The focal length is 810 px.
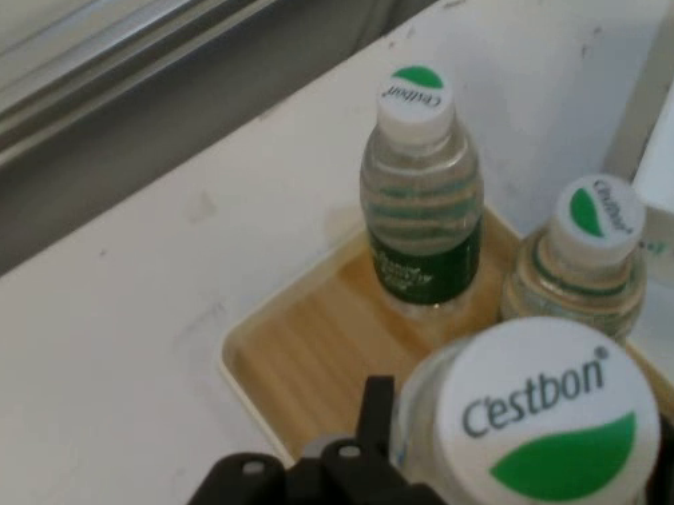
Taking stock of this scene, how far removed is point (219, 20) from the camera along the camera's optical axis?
0.659m

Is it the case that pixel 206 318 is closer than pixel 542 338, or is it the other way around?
pixel 542 338

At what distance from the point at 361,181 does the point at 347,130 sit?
176 millimetres

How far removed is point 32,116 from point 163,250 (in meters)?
0.175

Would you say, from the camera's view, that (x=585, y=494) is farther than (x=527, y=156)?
No

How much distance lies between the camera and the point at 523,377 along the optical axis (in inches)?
5.83

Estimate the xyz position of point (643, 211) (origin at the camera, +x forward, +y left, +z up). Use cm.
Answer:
(29.4, -11.1, 1.5)

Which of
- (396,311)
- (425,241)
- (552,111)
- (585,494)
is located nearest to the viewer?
(585,494)

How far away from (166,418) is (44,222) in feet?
1.367

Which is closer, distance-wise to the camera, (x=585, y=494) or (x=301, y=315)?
(x=585, y=494)

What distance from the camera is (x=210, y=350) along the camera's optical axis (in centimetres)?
49.8

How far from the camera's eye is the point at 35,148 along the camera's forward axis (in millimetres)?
651

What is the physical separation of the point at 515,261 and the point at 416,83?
8.7 centimetres

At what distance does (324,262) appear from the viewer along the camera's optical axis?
1.643 feet

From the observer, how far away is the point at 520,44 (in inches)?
22.17

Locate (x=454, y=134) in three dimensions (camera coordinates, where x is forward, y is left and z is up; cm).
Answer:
(34.7, -5.0, 5.1)

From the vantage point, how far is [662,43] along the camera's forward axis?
0.547 m

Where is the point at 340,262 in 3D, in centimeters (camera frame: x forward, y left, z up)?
(50.6, -0.2, -0.6)

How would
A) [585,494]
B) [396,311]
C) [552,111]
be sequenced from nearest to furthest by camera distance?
[585,494] < [396,311] < [552,111]

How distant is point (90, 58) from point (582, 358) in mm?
548

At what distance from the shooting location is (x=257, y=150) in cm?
55.5

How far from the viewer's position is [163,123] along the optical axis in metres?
0.828

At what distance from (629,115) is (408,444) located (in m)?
0.430
